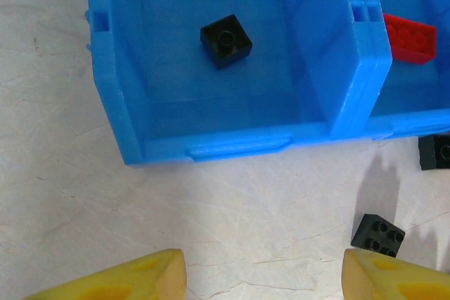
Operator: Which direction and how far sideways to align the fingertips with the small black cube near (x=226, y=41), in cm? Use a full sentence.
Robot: With respect to the gripper tips, the lateral displacement of the small black cube near (x=226, y=41) is 2.9 cm left.
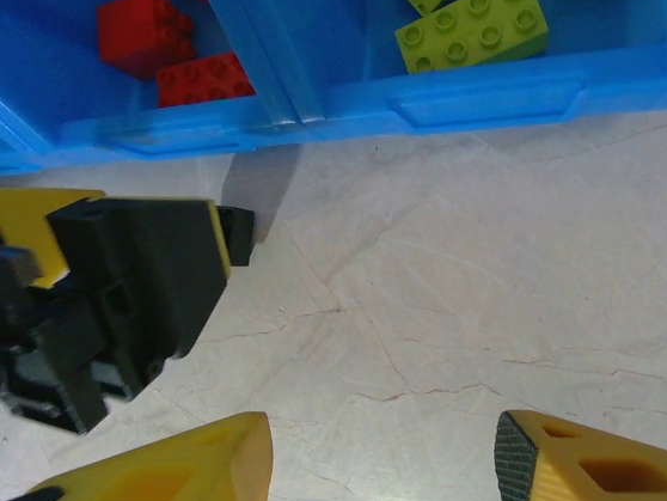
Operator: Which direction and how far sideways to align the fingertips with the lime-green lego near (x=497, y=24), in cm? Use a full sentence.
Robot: With respect to the gripper tips, the lateral displacement of the lime-green lego near (x=497, y=24) is 5.2 cm right.
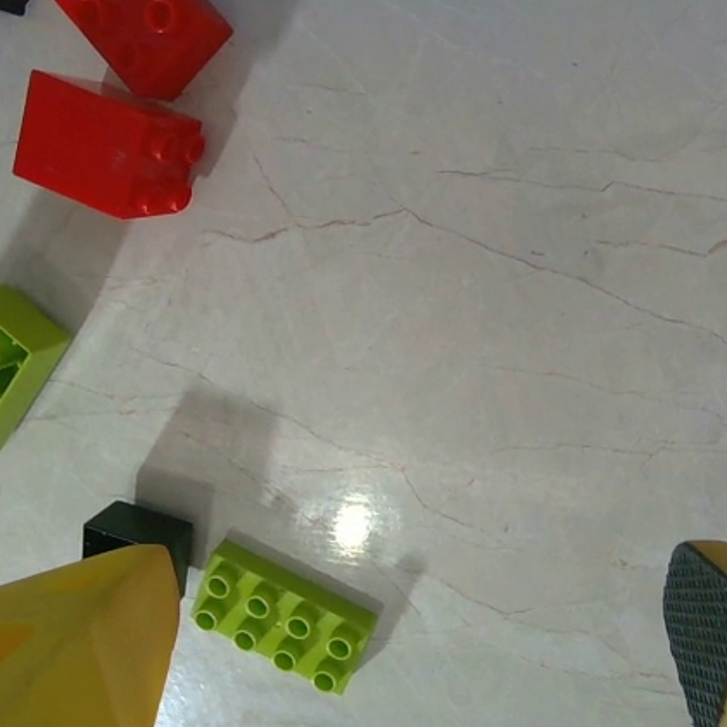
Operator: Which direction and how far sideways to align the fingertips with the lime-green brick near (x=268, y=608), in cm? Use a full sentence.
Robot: With respect to the gripper tips, the lateral displacement of the lime-green brick near (x=268, y=608) is 5.2 cm left.
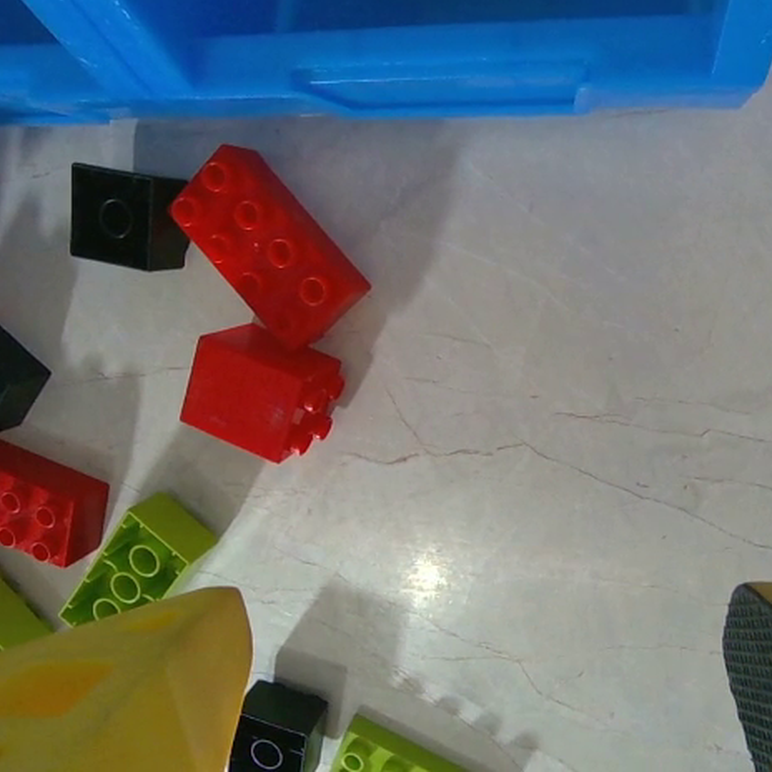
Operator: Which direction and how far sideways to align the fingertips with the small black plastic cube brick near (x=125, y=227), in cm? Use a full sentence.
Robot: With respect to the gripper tips, the lateral displacement of the small black plastic cube brick near (x=125, y=227) is 12.2 cm left.
